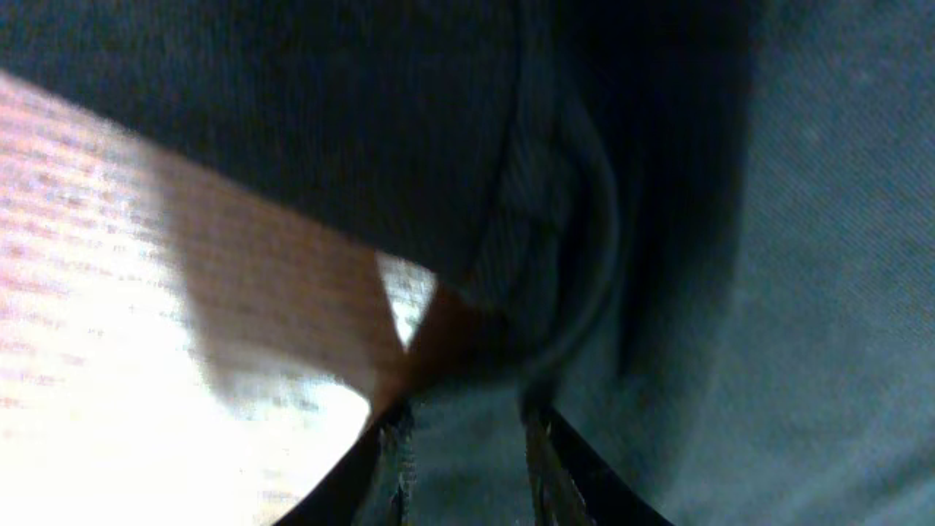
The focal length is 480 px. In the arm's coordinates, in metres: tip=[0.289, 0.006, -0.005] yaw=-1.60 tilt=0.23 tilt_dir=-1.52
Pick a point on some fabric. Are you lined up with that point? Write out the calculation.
Fabric: at (682, 227)
Where the gripper would land: (459, 408)
Offset right in the image ≈ 0.046 m
Offset up in the image ≈ 0.037 m
Image right, in the arm's axes = (cos(yaw), sin(yaw)) = (cos(-1.60), sin(-1.60)) = (-0.029, -1.000)
Image up, in the arm's axes = (-sin(yaw), cos(yaw)) = (1.000, -0.029)
Move = offset right × image right + offset up × image up = 0.046 × (-0.029, -1.000) + 0.037 × (1.000, -0.029) = (0.036, -0.047) m
Target = tip + move = (0.289, 0.006) + (0.036, -0.047) = (0.325, -0.041) m
Distance to move = √(0.036² + (-0.047)²) = 0.059 m
Lined up (within 0.02 m)? 0.059 ≥ 0.02, so no
